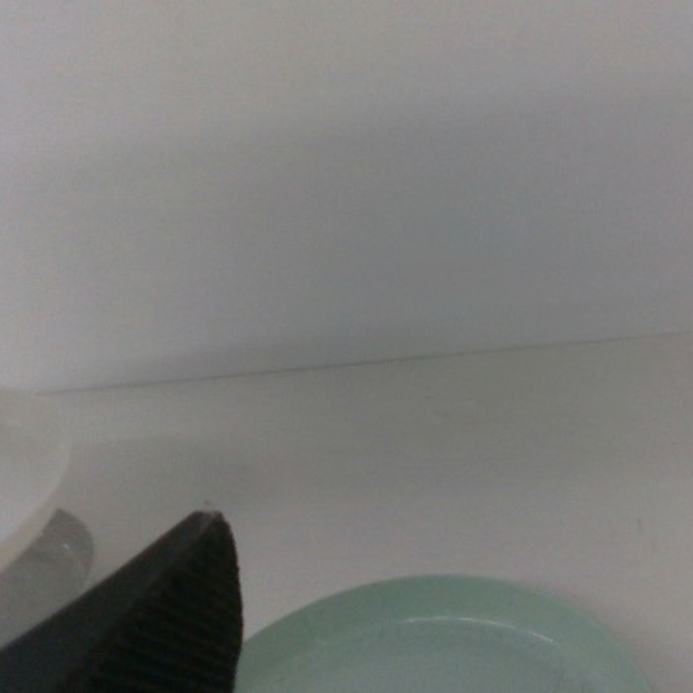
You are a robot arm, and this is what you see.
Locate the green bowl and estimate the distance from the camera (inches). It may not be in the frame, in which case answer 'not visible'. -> 447,645, 15 in
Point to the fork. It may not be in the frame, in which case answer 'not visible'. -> not visible
